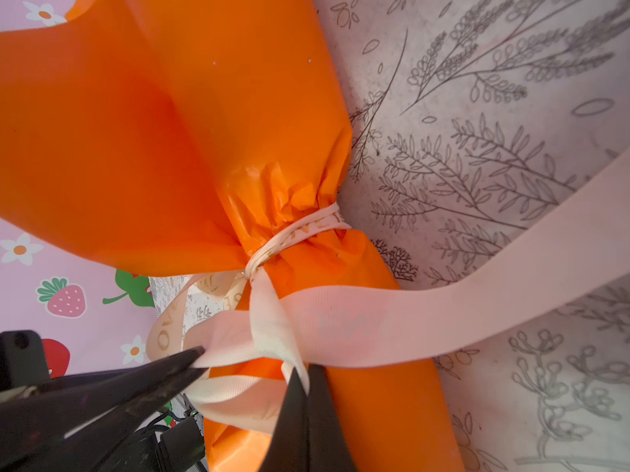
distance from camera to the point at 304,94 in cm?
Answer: Around 11.3cm.
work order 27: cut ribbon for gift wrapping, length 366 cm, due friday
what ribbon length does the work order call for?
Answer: 366 cm
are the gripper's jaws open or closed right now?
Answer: looks closed or nearly closed
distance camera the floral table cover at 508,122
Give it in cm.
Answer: Around 9.2cm.
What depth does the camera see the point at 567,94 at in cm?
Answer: Around 8.1cm.
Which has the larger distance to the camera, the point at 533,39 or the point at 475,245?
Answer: The point at 475,245.
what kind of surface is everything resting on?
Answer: it's a pale surface printed with dark line drawings of leafy plants, with a pink-purple fruit and flower print beside it.
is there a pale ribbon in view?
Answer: yes, there is
